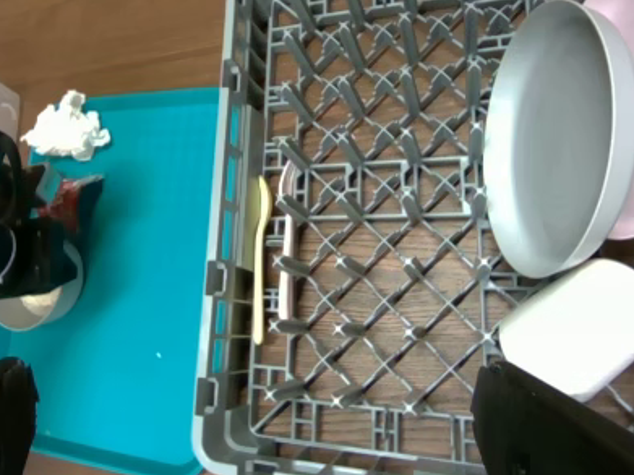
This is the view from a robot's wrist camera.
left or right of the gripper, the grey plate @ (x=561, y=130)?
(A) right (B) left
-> (A) right
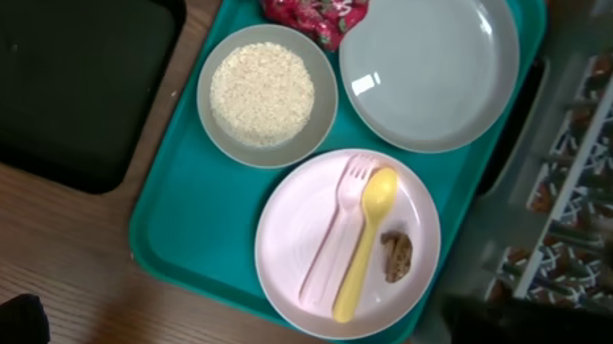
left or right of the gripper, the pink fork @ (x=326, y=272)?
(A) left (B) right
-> (B) right
